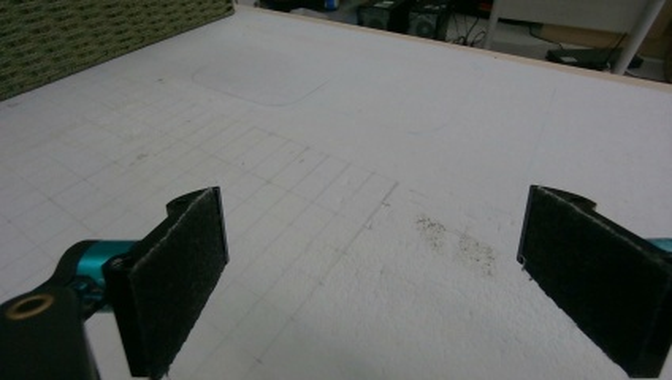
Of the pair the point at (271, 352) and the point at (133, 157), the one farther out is the point at (133, 157).
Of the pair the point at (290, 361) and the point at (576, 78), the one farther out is the point at (576, 78).
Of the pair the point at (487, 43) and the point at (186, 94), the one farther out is the point at (487, 43).
